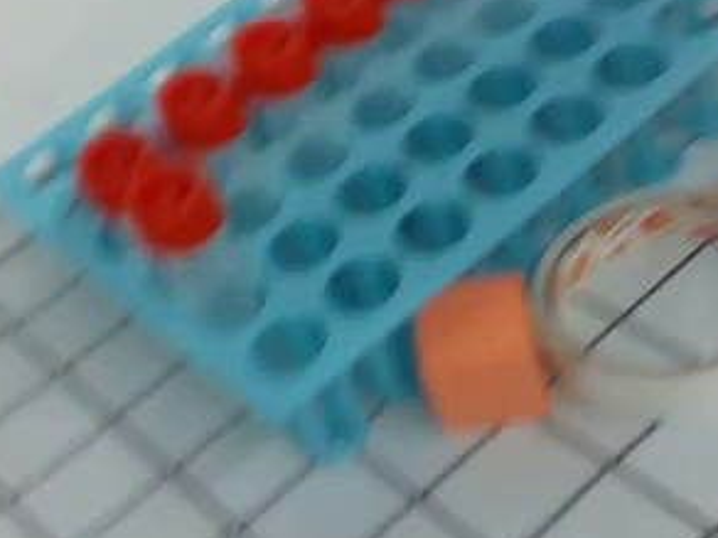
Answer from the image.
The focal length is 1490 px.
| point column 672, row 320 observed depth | 49.9 cm |
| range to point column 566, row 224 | 53.0 cm |
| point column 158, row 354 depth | 55.8 cm |
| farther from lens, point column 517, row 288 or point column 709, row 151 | Point column 709, row 151 |
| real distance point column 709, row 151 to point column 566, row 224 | 6.7 cm |
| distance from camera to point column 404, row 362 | 49.9 cm |
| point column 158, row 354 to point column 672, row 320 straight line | 18.9 cm |
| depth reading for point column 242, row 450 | 51.1 cm |
